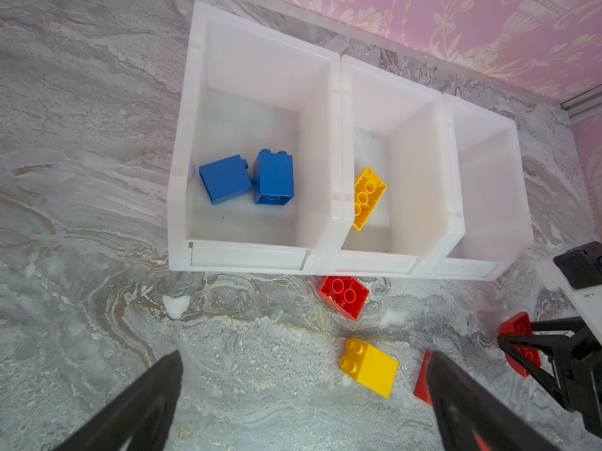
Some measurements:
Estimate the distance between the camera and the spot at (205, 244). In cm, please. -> 19
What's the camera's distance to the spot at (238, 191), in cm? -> 23
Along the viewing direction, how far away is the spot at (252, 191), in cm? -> 25
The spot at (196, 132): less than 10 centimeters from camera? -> Nope.
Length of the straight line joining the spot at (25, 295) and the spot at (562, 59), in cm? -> 78
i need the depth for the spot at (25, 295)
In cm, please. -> 18
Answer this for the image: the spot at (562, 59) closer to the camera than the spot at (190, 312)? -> Nope.
